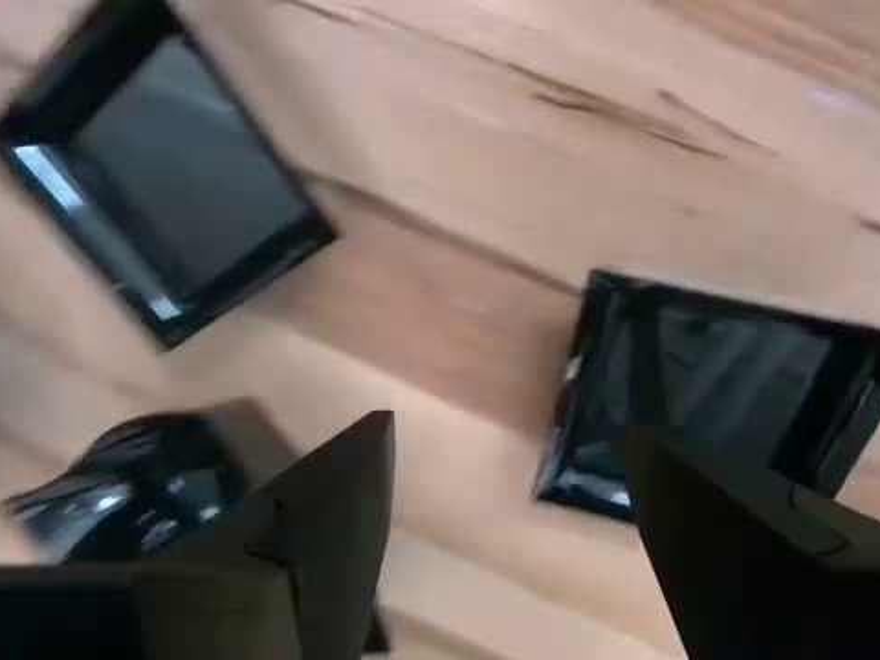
### What's the left-right separation from the fingertips to the square plate at pixel (725, 396) (cm)? Roughly is fine.
right 5 centimetres

### find the forward offset of the square plate at pixel (725, 396) from the fingertips along the gripper's axis
Answer in cm. Roughly is fine.
3 centimetres

